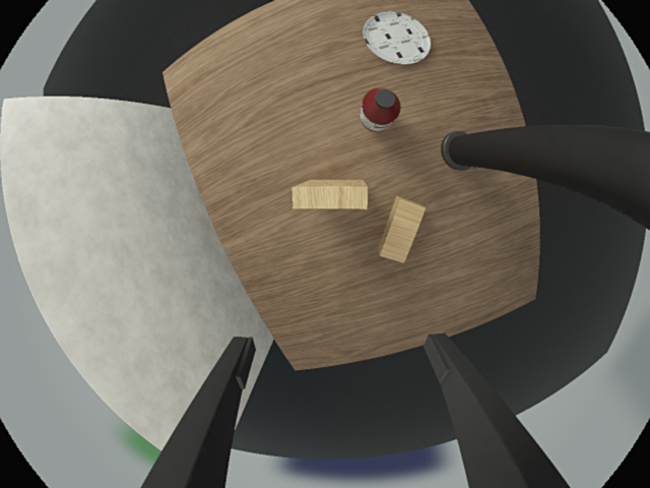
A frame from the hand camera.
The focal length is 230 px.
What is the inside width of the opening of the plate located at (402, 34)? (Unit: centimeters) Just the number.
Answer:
15.3
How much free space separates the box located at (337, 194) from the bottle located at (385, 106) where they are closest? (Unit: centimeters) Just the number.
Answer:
11.1
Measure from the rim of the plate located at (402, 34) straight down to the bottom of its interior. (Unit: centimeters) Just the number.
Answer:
0.8
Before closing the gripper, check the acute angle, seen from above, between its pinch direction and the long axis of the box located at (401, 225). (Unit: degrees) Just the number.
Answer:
76
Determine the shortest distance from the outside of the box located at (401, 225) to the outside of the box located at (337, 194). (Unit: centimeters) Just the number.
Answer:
7.3
